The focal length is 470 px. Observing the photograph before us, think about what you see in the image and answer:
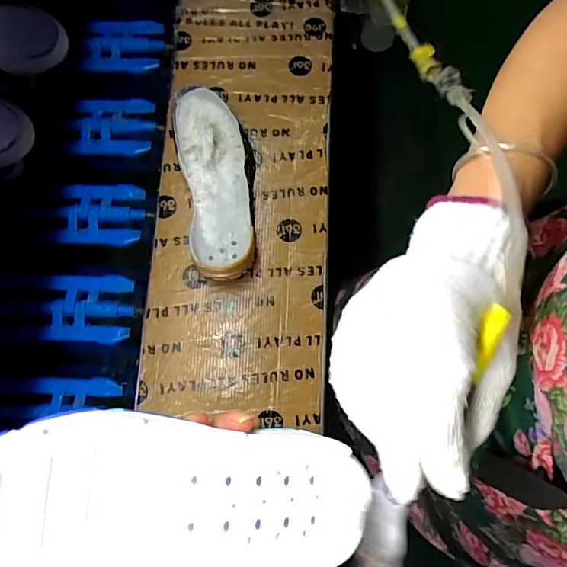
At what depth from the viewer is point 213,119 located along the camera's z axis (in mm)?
634

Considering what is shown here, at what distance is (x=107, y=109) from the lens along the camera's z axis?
0.722m

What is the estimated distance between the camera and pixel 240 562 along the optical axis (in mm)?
249

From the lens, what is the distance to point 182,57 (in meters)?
0.699

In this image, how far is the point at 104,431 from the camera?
9.28 inches

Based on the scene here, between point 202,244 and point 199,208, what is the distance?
4.8 cm

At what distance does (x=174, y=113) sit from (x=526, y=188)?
1.594ft

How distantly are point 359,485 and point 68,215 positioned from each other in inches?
22.55

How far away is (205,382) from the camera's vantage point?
589 millimetres

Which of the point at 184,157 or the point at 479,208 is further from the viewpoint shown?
the point at 184,157

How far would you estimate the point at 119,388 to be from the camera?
0.624 meters

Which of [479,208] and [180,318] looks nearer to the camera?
[479,208]

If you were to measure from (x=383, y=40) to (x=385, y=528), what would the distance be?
88.6 centimetres

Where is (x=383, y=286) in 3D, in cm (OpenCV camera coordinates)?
(5.6, 0.1, 25.9)

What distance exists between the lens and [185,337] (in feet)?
1.963

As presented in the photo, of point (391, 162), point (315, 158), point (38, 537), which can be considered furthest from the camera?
point (391, 162)

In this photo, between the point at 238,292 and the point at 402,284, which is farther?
the point at 238,292

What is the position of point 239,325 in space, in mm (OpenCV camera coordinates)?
(-57, 55, 606)

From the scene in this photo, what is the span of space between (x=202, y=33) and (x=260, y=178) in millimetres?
250

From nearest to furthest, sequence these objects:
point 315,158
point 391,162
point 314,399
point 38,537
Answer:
1. point 38,537
2. point 314,399
3. point 315,158
4. point 391,162

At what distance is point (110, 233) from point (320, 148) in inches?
12.87

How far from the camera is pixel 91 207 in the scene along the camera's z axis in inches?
26.47

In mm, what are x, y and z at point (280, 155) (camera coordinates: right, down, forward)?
(-4, -184, 666)
